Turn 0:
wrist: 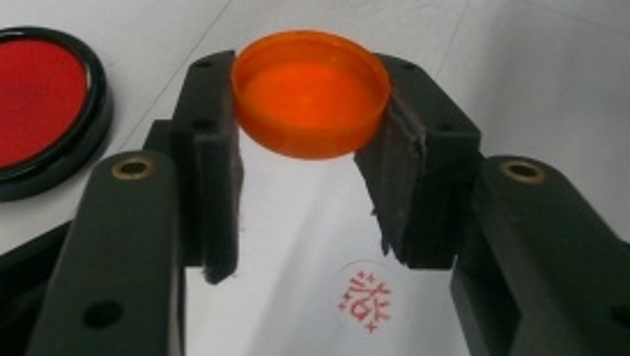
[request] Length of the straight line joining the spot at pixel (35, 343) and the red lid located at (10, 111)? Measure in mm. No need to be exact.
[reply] 143
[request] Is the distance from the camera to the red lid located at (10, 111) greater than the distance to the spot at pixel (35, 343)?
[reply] yes
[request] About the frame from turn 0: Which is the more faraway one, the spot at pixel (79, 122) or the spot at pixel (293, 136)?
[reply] spot at pixel (79, 122)
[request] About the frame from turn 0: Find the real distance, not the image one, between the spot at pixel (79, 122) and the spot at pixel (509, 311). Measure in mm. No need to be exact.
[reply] 141
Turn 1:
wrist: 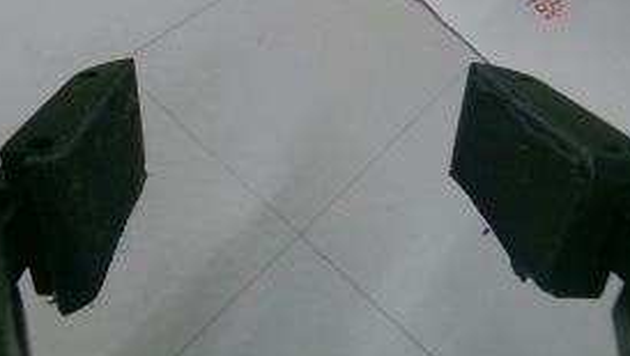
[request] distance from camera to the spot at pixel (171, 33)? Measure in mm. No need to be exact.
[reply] 185
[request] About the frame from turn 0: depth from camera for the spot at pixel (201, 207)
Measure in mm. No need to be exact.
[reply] 84
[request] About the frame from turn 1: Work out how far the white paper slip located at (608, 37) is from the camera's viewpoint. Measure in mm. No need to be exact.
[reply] 216
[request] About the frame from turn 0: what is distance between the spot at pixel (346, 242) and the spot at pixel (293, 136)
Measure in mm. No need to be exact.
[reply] 82
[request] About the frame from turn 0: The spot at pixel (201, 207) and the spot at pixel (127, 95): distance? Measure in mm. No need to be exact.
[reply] 118
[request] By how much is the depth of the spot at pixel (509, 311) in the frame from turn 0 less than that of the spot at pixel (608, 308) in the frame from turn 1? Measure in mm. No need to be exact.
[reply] 79
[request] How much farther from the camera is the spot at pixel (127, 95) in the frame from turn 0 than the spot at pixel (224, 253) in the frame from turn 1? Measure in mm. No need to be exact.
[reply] 35
